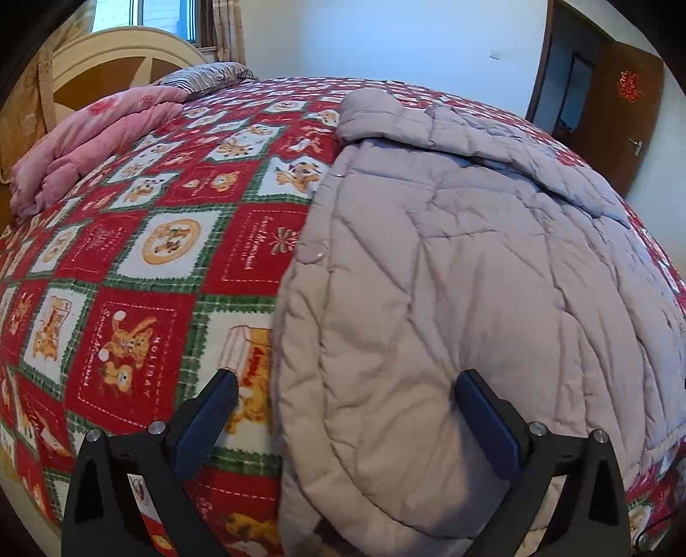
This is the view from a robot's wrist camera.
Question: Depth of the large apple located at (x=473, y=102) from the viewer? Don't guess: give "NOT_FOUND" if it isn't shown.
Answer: NOT_FOUND

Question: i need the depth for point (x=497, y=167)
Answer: Point (x=497, y=167) sits about 0.228 m away.

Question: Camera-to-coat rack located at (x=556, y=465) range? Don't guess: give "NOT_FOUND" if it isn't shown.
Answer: NOT_FOUND

